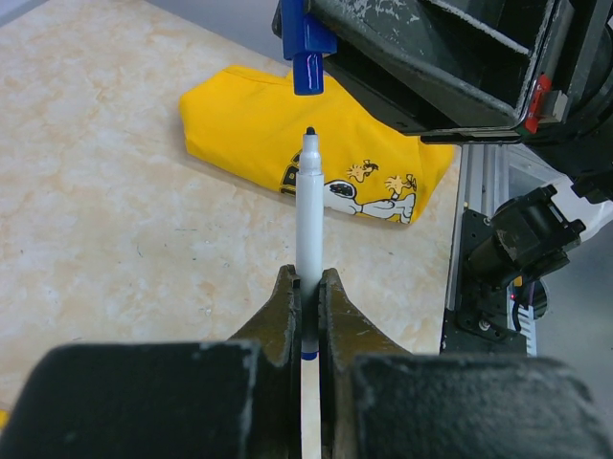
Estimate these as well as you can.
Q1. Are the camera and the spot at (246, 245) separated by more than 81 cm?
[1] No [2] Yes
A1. 1

